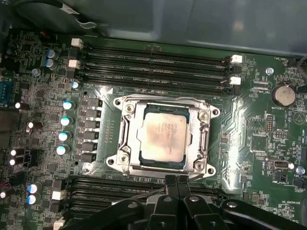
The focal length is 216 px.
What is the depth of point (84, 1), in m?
0.16
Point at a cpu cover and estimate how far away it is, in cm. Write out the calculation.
Location: (199, 132)
Endpoints: (119, 132), (208, 139)
Size in pixels = sqrt((208 - 119)^2 + (139 - 132)^2) = 89 px
Actual size: about 8.3 cm
Distance = focal length * actual size / size in pixels = 216 * 8.3 / 89 = 20.1 cm
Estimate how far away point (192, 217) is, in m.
0.10
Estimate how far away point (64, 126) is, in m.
0.20
